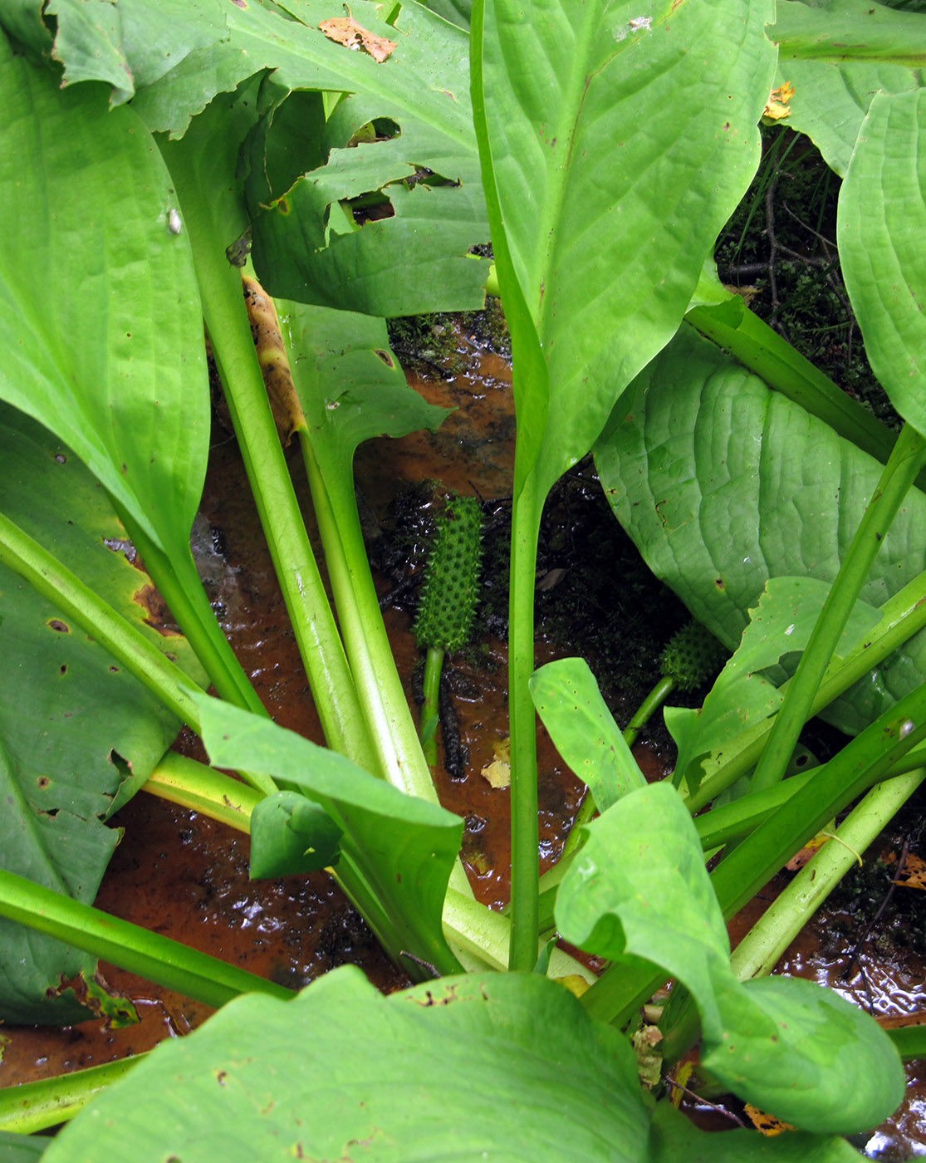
1. Please work out how wide the thick green stalk at pixel (260, 429) is. Give it in centimeters. Roughly is fine.
about 3 centimeters
2. The green leaf blade at pixel (365, 819) to the thick green stalk at pixel (260, 429), how far (centimeters)? Roughly is fine.
about 44 centimeters
3. What's the camera depth reading for the green leaf blade at pixel (365, 819) (centimeters)? Roughly is fine.
about 71 centimeters
